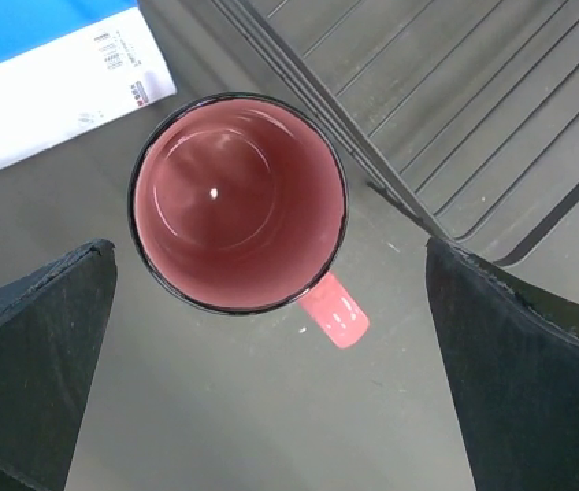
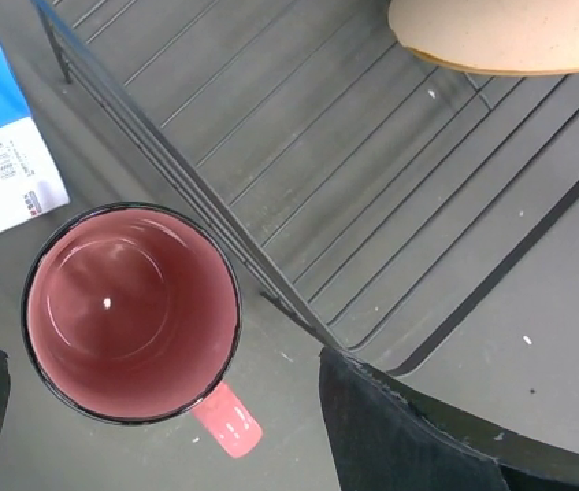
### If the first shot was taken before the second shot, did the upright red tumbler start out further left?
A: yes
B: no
B

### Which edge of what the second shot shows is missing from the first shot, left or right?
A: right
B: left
A

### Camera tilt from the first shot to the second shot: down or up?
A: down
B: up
B

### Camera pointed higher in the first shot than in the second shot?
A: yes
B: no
B

